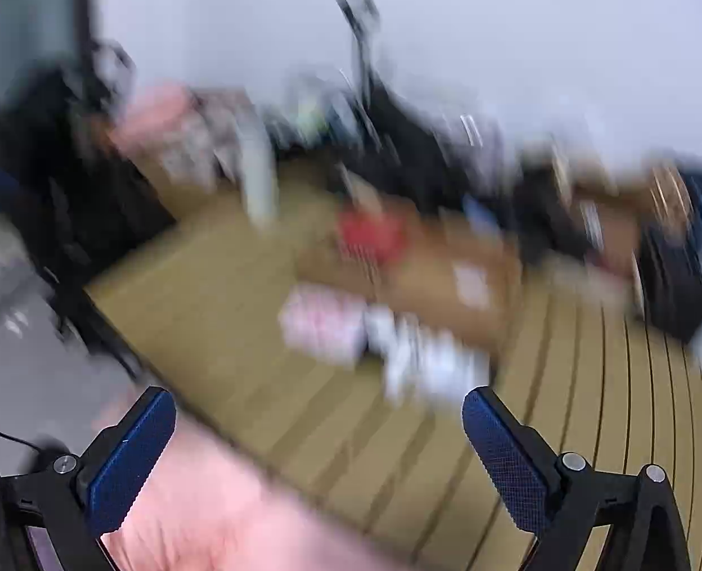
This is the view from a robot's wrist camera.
From the lens, the pack at x=322, y=326 is about 438 mm away.
From the camera's viewpoint, the farther of the spot at x=246, y=52 and the red box at x=371, y=236 is the spot at x=246, y=52.
From the viewpoint, the spot at x=304, y=161 is farther than the spot at x=387, y=540 by approximately 670 mm.
Relative to the camera, the spot at x=385, y=486 sits at a depth of 303 mm.
A string stretched from the red box at x=371, y=236 to the pack at x=322, y=326 would measure 202 mm.
The distance separating the spot at x=246, y=52 and the spot at x=199, y=24 is roughly 368 mm.
